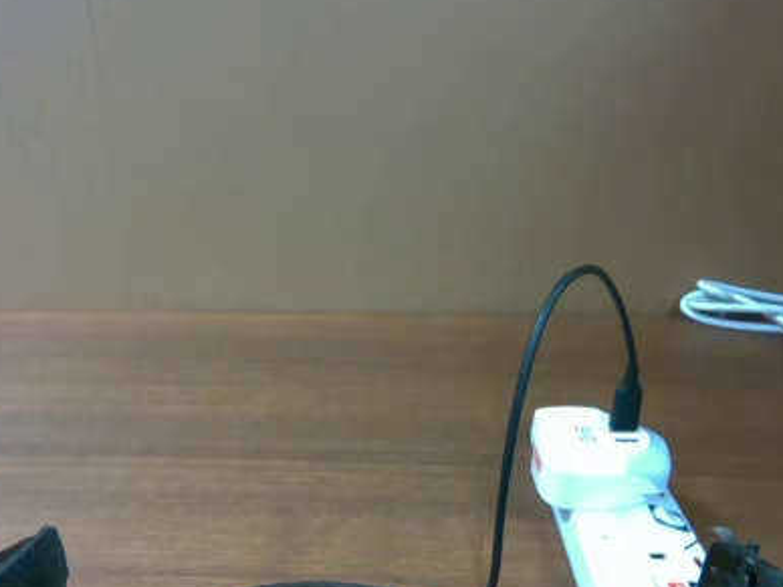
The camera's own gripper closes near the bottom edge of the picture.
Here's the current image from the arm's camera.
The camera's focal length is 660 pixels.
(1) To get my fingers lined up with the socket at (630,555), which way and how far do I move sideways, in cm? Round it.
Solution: 12cm to the right.
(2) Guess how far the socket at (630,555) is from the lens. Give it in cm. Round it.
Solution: 32cm.
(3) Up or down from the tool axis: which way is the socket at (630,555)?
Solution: Down.
